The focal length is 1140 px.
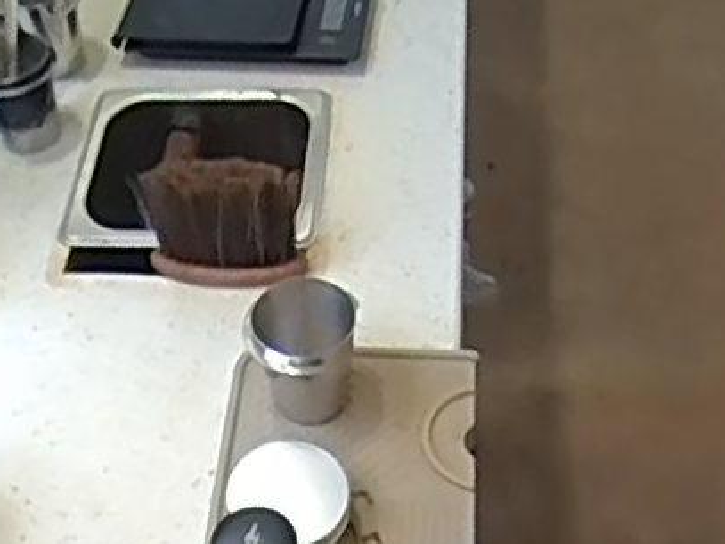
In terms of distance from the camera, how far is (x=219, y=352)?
0.683 m

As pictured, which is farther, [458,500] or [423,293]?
[423,293]

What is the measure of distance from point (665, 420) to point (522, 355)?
0.222 metres

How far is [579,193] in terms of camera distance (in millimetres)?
1922

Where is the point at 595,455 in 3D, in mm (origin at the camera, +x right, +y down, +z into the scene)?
(327, 259, 1607)

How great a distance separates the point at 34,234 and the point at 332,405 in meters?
0.252

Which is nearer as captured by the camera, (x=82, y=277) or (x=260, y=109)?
(x=82, y=277)

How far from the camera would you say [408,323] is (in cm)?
70.1

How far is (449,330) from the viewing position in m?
0.693

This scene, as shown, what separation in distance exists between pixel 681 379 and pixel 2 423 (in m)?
1.243

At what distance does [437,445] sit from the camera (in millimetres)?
634

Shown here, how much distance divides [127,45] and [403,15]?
213 mm

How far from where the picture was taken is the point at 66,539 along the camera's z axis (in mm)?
605

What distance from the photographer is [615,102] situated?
6.599 feet

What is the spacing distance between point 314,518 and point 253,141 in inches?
13.43

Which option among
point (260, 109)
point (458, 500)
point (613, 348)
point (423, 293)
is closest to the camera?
point (458, 500)

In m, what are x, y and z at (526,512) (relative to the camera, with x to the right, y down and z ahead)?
(0.218, 0.322, 1.518)

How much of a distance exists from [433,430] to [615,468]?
1.018 m

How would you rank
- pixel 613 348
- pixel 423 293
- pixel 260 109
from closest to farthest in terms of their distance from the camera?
1. pixel 423 293
2. pixel 260 109
3. pixel 613 348

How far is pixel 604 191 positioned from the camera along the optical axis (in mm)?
1925

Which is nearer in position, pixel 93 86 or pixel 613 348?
pixel 93 86

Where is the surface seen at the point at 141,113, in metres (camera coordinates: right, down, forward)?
(-0.163, -0.116, 0.840)

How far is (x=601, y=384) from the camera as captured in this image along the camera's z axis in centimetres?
169.2
